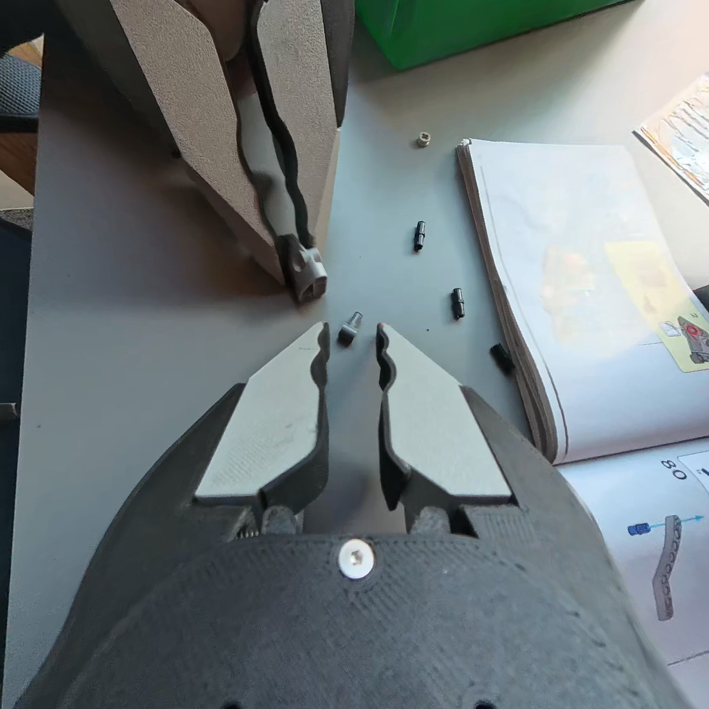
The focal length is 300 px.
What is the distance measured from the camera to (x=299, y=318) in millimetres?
154

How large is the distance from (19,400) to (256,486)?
0.157 m

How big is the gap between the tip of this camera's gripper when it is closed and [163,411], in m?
0.097

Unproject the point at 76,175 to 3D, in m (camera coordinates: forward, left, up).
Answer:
(0.156, 0.146, 0.094)

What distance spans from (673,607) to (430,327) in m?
0.165

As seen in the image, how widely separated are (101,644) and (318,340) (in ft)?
0.307

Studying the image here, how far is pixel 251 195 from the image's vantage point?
0.395 ft

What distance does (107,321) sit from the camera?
0.142 m

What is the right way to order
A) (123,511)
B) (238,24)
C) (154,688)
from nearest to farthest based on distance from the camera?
1. (154,688)
2. (123,511)
3. (238,24)

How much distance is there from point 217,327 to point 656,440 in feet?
0.751

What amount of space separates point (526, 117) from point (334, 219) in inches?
6.38

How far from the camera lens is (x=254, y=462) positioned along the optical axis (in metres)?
0.070

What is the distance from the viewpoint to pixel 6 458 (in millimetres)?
133

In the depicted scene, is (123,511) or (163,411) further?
(163,411)

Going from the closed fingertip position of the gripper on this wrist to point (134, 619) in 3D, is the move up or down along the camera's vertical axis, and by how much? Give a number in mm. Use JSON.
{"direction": "down", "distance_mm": 52}

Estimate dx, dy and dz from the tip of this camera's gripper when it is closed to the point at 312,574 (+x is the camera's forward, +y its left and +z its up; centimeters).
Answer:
(-10.5, 0.6, -4.9)

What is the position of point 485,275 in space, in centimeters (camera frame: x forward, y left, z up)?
(17.4, -7.6, 4.6)

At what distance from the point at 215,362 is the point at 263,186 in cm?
10.4

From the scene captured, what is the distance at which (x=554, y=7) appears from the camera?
20.9 centimetres

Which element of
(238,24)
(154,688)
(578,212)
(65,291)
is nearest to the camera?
(154,688)

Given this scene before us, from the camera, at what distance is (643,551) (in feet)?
0.423

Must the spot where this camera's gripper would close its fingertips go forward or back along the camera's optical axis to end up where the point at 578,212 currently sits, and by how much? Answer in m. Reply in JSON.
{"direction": "forward", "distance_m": 0.035}

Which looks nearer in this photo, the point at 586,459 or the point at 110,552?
the point at 110,552

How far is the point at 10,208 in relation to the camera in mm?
891

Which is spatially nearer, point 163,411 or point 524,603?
point 524,603

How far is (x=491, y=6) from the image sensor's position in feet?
0.600

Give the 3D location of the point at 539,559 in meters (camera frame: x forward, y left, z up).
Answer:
(0.053, -0.033, -0.037)
